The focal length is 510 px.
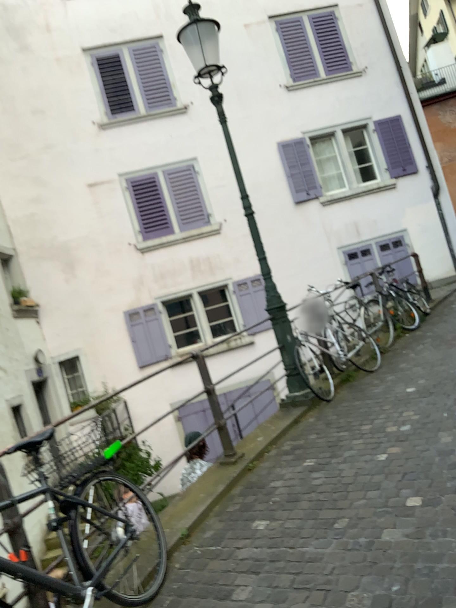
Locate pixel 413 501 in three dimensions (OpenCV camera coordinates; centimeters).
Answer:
(101, 109, 280)

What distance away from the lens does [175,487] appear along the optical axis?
3.92 m

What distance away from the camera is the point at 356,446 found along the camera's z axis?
3.77 metres

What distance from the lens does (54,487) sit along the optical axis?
8.14 feet

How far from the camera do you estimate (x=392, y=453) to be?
3463 millimetres

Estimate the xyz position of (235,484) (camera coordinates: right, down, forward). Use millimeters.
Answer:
(46, 1331, 3721)

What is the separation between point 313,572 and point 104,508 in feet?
3.65

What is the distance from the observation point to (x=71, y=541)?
2361 mm

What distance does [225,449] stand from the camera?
13.9 ft

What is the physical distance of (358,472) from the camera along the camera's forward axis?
3.32m

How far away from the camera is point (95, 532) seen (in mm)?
2572

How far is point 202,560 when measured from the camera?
9.32ft

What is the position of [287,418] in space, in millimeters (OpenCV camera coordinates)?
(568, 1123, 4945)

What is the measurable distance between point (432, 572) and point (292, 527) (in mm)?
865
